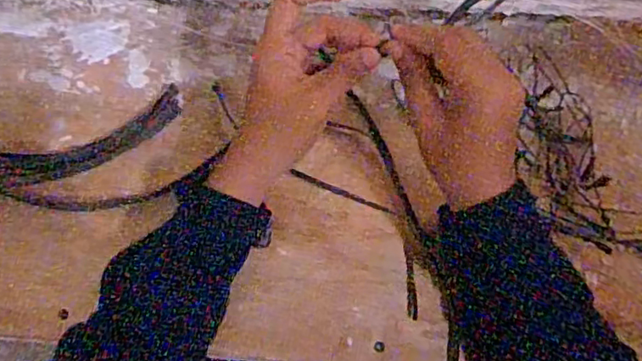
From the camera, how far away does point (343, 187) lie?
1.503 ft

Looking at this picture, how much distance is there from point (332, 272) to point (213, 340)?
0.328 feet

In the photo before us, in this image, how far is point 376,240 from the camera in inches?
17.61

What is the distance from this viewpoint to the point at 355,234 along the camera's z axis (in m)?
0.449

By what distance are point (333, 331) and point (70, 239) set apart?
0.709 ft

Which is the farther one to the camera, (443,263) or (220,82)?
(220,82)

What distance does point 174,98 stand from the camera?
1.591 ft

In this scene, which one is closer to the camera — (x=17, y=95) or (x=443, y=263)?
(x=443, y=263)

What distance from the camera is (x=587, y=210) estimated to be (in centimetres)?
45.4

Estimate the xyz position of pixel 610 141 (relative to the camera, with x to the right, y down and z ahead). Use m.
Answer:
(0.229, -0.031, 0.472)

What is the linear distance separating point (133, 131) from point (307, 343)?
0.222m

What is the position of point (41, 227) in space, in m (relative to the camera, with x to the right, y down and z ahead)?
(-0.221, 0.037, 0.451)

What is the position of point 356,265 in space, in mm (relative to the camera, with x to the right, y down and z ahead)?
(27, 64, 443)

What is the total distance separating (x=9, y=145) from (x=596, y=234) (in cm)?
47.0

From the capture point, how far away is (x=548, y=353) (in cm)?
41.1

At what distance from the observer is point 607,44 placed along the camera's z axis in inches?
19.79

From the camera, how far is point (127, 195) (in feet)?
1.501

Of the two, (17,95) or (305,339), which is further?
(17,95)

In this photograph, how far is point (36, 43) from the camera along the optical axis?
500 millimetres

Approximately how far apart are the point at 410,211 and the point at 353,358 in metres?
0.117

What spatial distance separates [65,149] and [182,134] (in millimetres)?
98
